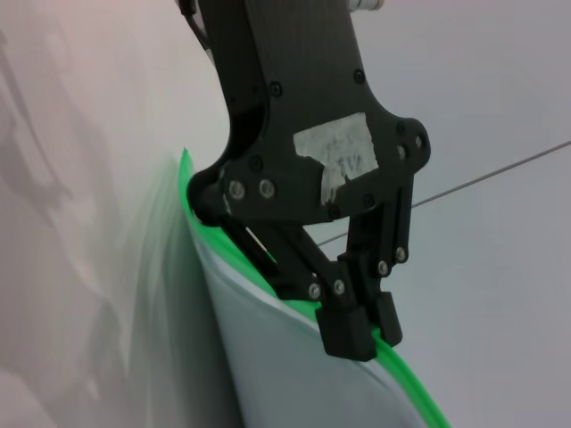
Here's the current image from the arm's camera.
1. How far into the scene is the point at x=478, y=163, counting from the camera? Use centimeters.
Depth: 55.3 centimeters.
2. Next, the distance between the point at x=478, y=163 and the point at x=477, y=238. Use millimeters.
About 80 millimeters.
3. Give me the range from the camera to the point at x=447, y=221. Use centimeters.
Maybe 54.1 centimeters.
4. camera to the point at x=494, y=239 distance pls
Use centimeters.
It's 52.5 centimeters away.
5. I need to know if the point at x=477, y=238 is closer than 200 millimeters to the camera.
No
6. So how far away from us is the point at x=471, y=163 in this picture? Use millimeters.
Roughly 555 millimeters from the viewpoint.
